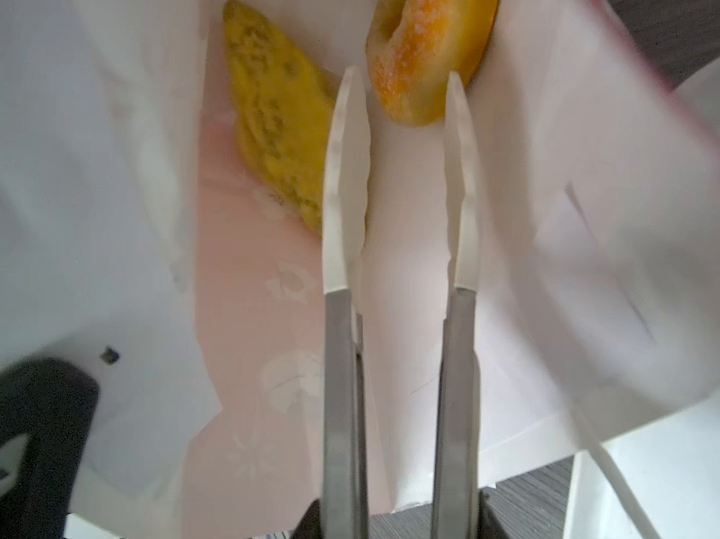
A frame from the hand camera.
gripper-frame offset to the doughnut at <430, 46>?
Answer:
right by 0.5 inches, up by 4.2 inches and forward by 3.8 inches
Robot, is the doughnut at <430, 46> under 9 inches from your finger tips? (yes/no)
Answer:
yes
